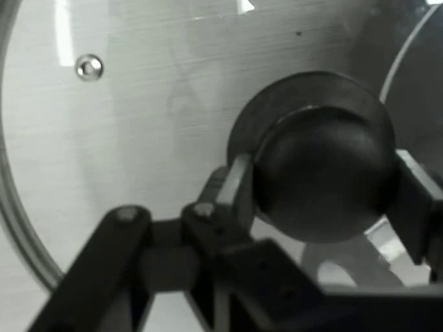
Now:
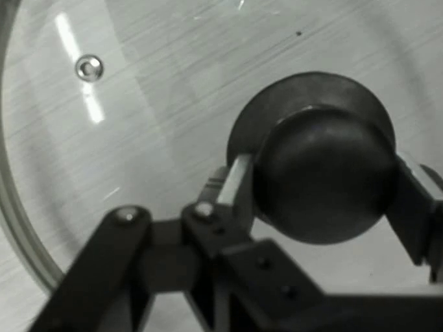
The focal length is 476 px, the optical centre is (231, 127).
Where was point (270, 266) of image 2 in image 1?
on the gripper
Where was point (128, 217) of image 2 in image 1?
on the gripper
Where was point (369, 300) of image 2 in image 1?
on the gripper
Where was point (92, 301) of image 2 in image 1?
on the gripper
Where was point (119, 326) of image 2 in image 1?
on the gripper
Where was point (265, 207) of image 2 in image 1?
on the gripper
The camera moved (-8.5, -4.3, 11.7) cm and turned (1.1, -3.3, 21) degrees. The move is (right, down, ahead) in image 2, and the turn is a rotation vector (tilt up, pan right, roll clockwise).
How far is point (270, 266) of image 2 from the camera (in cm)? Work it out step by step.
In image 1: it moves with the camera, so can't triangulate
Depth by eye ~ 9.4 cm
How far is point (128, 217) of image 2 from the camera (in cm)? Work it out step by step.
In image 1: it moves with the camera, so can't triangulate
Depth by eye ~ 11.8 cm
